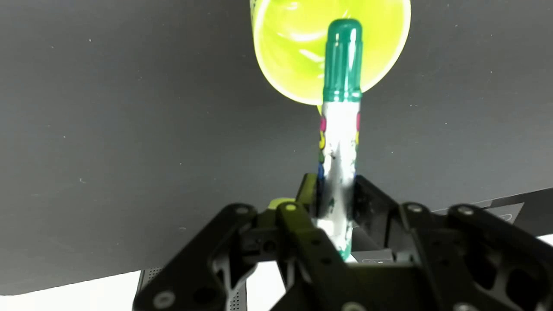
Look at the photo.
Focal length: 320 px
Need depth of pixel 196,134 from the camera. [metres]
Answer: 0.326 m
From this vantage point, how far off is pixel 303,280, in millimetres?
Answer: 89 mm
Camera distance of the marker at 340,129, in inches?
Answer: 5.9 in
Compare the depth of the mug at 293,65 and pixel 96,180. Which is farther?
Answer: pixel 96,180
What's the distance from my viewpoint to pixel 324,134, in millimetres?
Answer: 153 mm
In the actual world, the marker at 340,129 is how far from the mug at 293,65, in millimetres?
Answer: 95 mm
